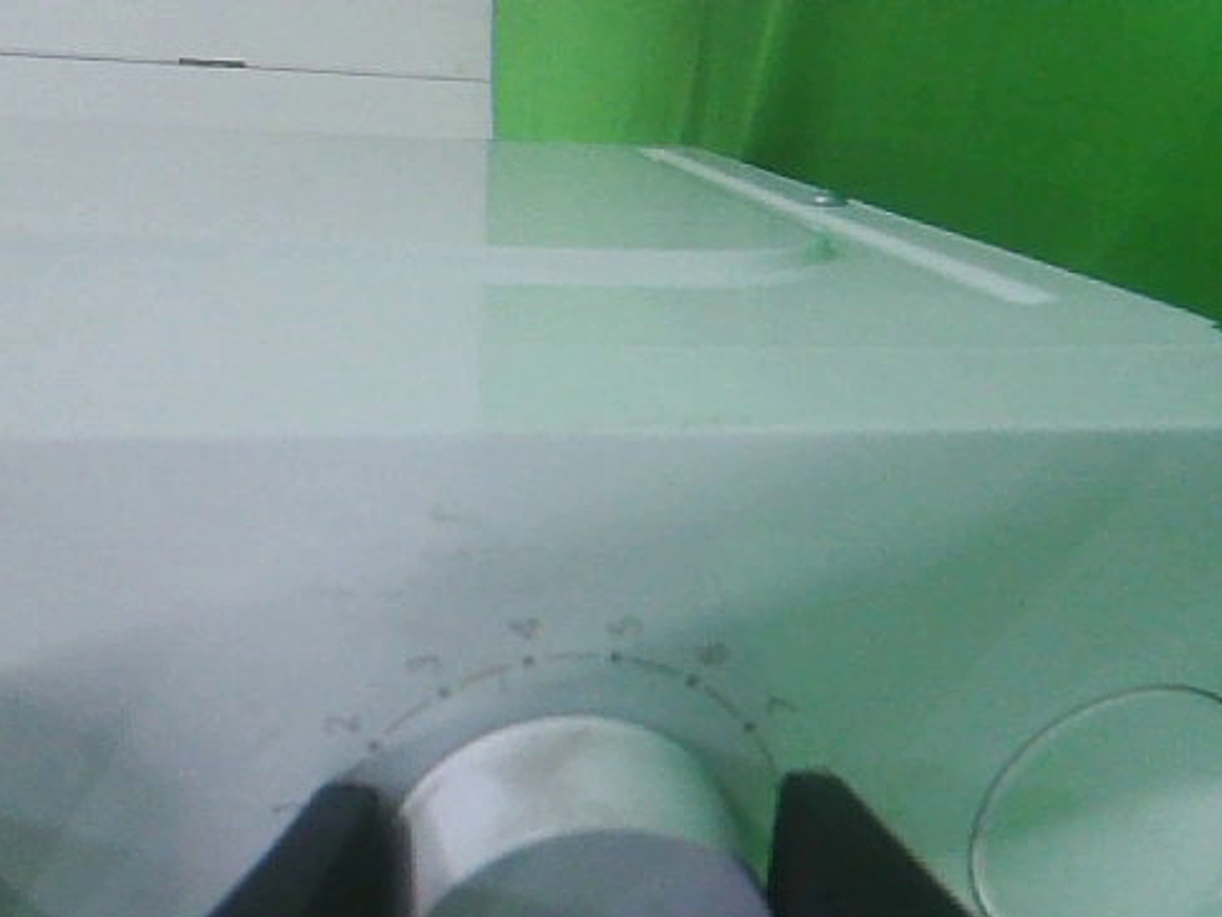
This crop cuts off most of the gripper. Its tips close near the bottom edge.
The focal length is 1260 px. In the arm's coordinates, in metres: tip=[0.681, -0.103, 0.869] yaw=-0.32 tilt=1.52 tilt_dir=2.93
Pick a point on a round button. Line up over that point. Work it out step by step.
Round button: at (1129, 812)
Spot straight below the gripper: (566, 889)
Gap right in the image ≈ -0.007 m, after correcting for the viewing angle (in raw pixels, the point is right of the landing spot)
Gap up in the image ≈ 0.002 m
Image right, in the arm's axes = (cos(yaw), sin(yaw)) = (cos(-0.32), sin(-0.32)) = (0.949, -0.315)
Image up, in the arm's axes = (-sin(yaw), cos(yaw)) = (0.315, 0.949)
Move = gap right * image right + gap up * image up = -0.007 * (0.949, -0.315) + 0.002 * (0.315, 0.949) = (-0.006, 0.004) m
Target = tip + move = (0.681, -0.103) + (-0.006, 0.004) = (0.675, -0.099) m
Length of the move = sqrt((-0.006)^2 + 0.004^2) = 0.007 m
Lined up to begin with (within 0.02 m)? 0.007 < 0.02, so yes
